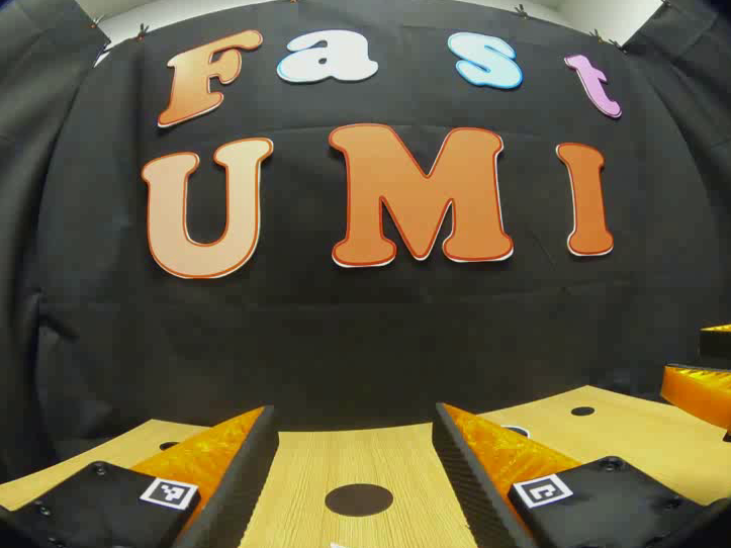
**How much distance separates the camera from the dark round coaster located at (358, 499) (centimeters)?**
33.1 centimeters from the camera.

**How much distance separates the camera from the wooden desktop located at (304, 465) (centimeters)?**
43.3 centimeters from the camera.

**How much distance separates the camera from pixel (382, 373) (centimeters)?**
62.2 centimeters from the camera.

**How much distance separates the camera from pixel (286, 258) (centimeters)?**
61.4 centimeters from the camera.

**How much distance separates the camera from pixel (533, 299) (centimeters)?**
65.0 centimeters from the camera.

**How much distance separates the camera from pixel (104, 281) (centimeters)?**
57.5 centimeters from the camera.

